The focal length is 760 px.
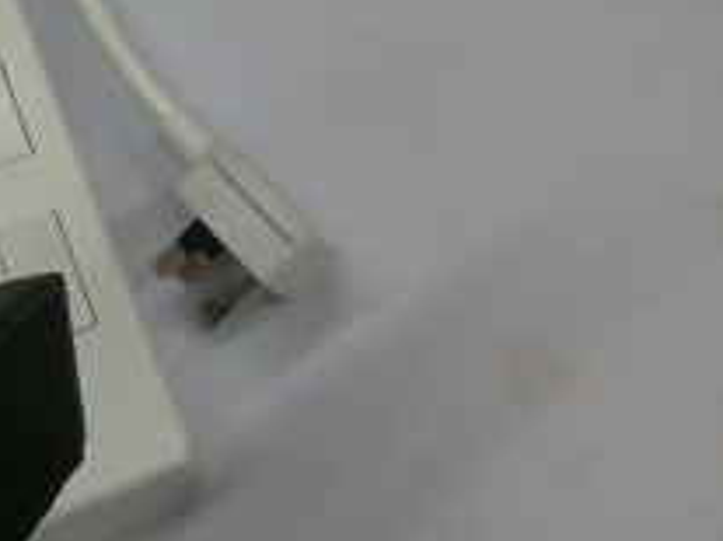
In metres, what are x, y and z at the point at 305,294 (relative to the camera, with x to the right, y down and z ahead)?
(-0.014, 0.007, 0.200)

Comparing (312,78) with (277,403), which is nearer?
(277,403)

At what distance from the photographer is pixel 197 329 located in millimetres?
192

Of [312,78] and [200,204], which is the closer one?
[200,204]

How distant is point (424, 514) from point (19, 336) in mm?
128

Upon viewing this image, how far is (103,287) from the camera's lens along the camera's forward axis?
168 millimetres

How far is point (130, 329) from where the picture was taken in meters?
0.165

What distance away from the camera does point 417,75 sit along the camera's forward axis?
0.233m

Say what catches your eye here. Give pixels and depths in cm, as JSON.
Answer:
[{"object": "plug", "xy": [239, 232], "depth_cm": 17.0}]

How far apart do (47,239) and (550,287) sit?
13.0 centimetres

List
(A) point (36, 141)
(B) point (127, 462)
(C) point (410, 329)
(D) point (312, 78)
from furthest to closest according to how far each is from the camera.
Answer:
(D) point (312, 78) > (C) point (410, 329) > (A) point (36, 141) > (B) point (127, 462)

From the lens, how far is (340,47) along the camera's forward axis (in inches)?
9.13

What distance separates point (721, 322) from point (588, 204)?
2.07 inches

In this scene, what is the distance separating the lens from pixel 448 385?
0.197m

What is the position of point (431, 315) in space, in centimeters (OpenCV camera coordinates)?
(1.9, 1.2, 20.4)

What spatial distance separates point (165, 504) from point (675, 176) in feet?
0.583

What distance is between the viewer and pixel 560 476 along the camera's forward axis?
193 millimetres

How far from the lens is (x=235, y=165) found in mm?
171
